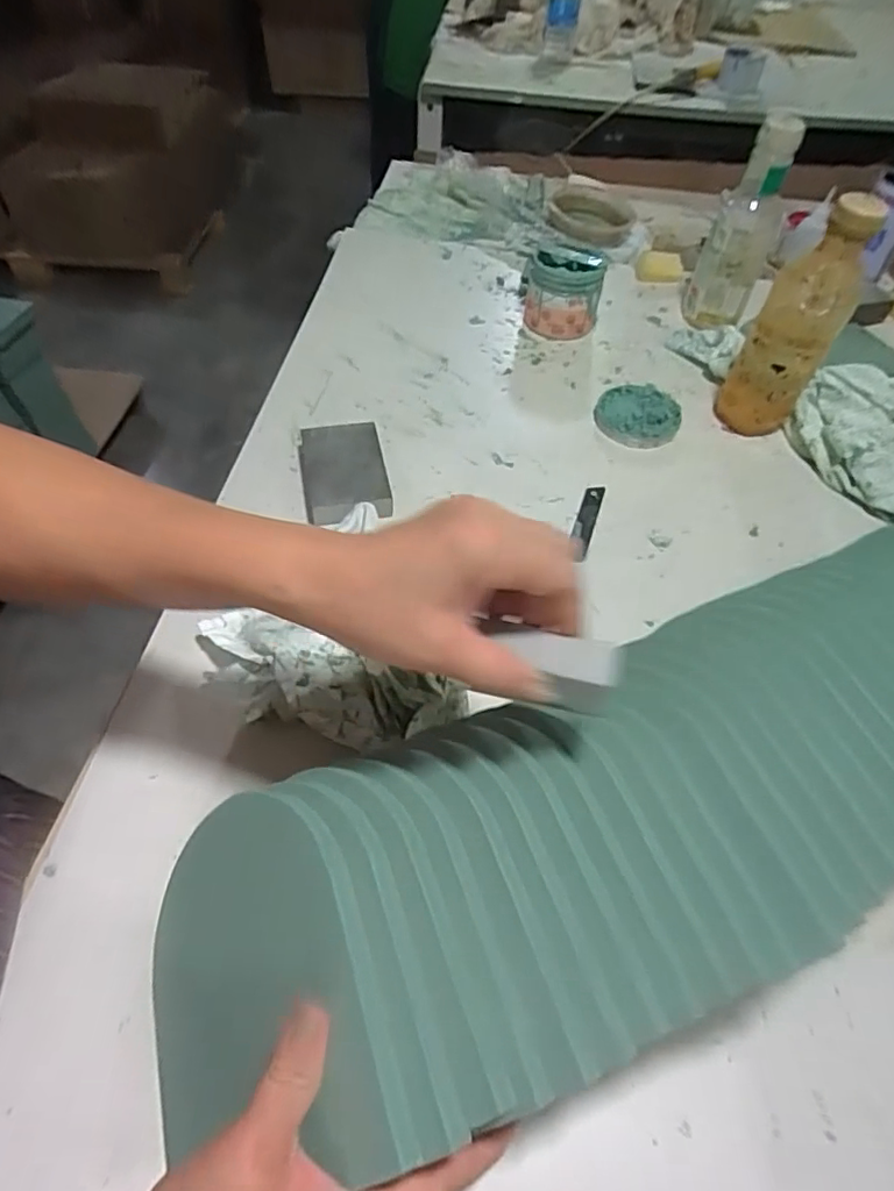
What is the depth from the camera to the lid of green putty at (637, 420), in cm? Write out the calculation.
Edge pixels: (593, 416), (682, 416)
Real size across the line of sight ≈ 9.0 cm
Apparent size = 682 - 593 = 89 px
Focal length ≈ 650 px
Distance from the camera = focal length · real size / apparent size = 650 · 9.0 / 89 = 65.7 cm
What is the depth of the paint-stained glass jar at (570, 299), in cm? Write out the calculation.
Edge pixels: (563, 245), (563, 341)
Real size across the line of sight ≈ 10.9 cm
Apparent size = 341 - 245 = 96 px
Distance from the camera = focal length · real size / apparent size = 650 · 10.9 / 96 = 73.8 cm
